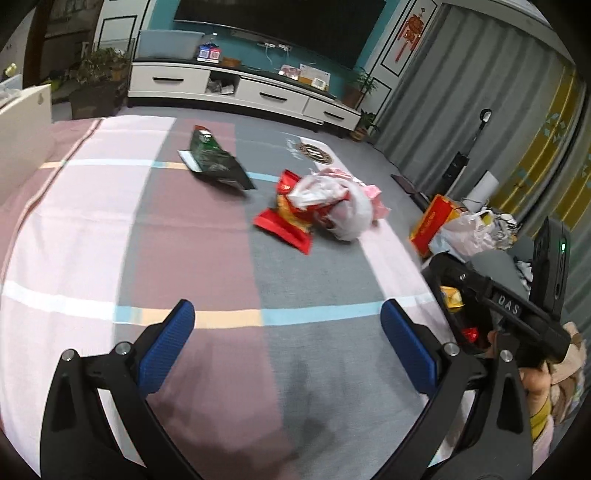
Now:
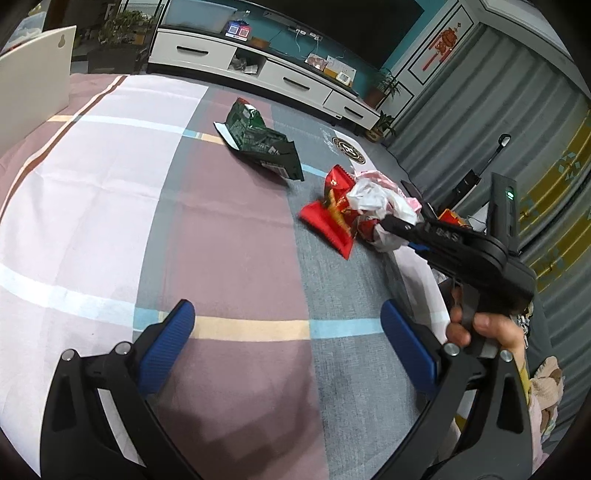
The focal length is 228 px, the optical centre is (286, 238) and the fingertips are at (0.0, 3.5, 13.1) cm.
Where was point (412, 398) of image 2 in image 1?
[389, 384]
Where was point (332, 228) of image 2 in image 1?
[286, 227]
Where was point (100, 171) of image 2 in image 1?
[85, 205]
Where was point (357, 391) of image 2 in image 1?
[316, 375]
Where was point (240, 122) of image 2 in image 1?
[199, 147]
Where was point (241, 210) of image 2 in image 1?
[199, 222]
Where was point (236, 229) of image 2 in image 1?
[196, 239]
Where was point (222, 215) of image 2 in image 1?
[183, 229]
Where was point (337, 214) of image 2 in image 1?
[289, 215]
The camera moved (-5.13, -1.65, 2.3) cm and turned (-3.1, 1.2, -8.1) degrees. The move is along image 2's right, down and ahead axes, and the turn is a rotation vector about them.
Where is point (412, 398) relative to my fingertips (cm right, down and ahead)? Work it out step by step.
In image 1: (389, 384)
Lens distortion: too large to triangulate
Depth by eye ≈ 16.3 cm
Right of the camera ≈ 13.0 cm
Down from the camera ≈ 16.5 cm
Offset = (right, down, depth) - fingertips = (13.0, 16.5, 16.3) - (0.0, 3.5, 13.1) = (13.0, 13.0, 3.2) cm
Between the fingers? no
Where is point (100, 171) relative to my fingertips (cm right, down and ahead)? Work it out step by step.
In image 1: (85, 205)
Lens distortion: too large to triangulate
Depth by eye ≈ 14.5 cm
Right of the camera ≈ -16.7 cm
Down from the camera ≈ -6.0 cm
Offset = (right, down, depth) - fingertips = (-16.7, -6.0, 14.5) - (0.0, 3.5, 13.1) = (-16.7, -9.5, 1.4) cm
Between the fingers? no
